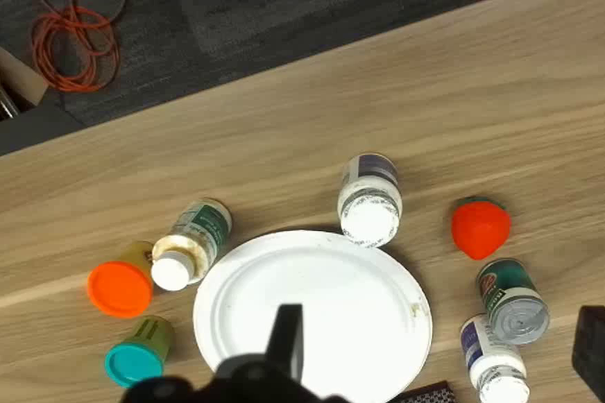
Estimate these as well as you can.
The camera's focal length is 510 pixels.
As seen in the photo, which lies farther from the camera: the white plate located at column 307, row 268 or the white bottle located at column 186, row 248? Reply in plain English.

The more distant is the white plate.

How far off is the teal-lidded container located at column 137, row 356 from whoever took this picture? Reply in plain English.

It's about 45.0cm away.

The white bottle located at column 186, row 248 width? Reply in plain English.

4.0cm wide.

